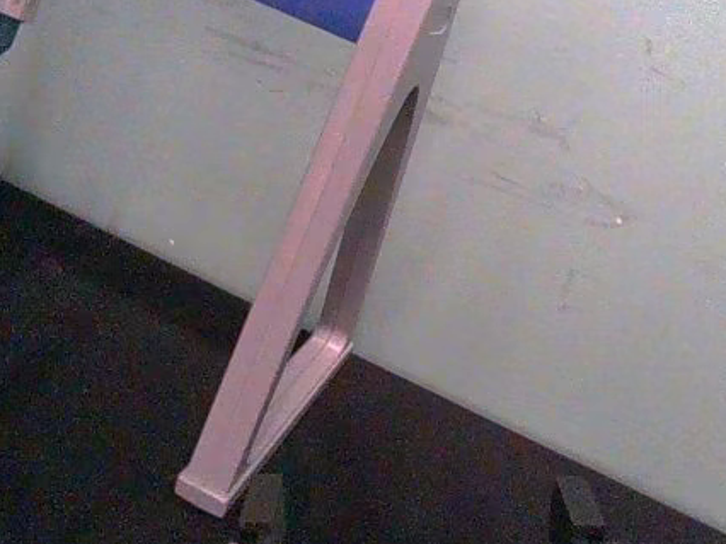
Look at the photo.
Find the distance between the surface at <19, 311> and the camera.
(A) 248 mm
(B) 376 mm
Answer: B
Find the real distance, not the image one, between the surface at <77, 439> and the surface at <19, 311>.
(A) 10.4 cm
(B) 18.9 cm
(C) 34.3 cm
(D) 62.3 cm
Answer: A
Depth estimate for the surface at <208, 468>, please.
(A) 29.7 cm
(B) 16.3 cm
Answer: A
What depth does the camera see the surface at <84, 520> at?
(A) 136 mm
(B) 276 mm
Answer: B
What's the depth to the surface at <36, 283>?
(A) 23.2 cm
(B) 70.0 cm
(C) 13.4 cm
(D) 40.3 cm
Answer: D
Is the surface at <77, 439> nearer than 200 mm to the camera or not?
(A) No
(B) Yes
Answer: A
